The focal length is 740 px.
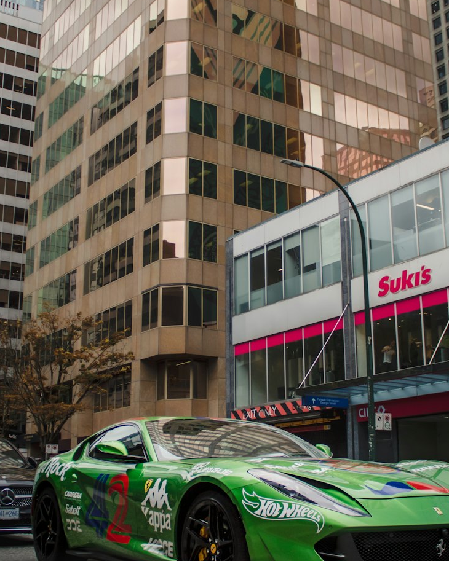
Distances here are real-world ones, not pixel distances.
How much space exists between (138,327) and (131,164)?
10261mm

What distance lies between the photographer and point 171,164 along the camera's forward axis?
4174 cm

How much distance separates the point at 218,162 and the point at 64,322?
1293cm

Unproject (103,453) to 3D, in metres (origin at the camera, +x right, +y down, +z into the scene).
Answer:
(-1.00, 1.43, 6.19)

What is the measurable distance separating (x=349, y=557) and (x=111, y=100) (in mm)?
47919

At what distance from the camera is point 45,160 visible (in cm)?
5878

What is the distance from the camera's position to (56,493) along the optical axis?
657cm

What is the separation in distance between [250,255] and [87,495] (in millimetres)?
28861

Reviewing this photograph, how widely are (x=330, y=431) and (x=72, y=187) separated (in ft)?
101

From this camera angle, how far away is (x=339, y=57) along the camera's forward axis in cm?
4945

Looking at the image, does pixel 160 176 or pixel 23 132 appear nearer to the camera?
pixel 160 176

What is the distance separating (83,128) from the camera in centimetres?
5267

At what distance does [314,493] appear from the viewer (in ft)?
14.1

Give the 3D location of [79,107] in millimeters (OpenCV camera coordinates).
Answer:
(-10525, -12558, 54149)

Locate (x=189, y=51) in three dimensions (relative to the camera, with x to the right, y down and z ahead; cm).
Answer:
(-201, -1330, 4319)

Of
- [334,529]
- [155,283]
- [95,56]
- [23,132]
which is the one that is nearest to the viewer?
[334,529]

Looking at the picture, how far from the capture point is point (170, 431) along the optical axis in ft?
19.4

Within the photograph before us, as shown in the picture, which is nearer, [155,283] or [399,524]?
[399,524]

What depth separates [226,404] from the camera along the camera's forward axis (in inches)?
1413

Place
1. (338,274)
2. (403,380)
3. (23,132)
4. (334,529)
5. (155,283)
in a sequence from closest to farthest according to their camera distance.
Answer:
(334,529) → (403,380) → (338,274) → (155,283) → (23,132)

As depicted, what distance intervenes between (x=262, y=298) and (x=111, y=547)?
28091 millimetres

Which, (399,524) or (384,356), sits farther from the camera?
(384,356)

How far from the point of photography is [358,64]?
5017cm
